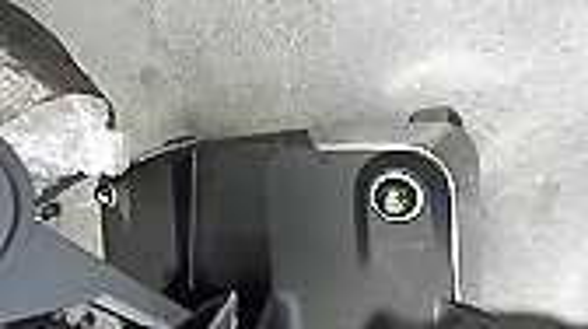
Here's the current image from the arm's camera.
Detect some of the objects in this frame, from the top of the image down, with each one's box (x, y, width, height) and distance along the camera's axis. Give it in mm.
- clear plastic bag: [0, 94, 130, 98]; 376 mm
- dark gray camera device: [102, 108, 378, 221]; 379 mm

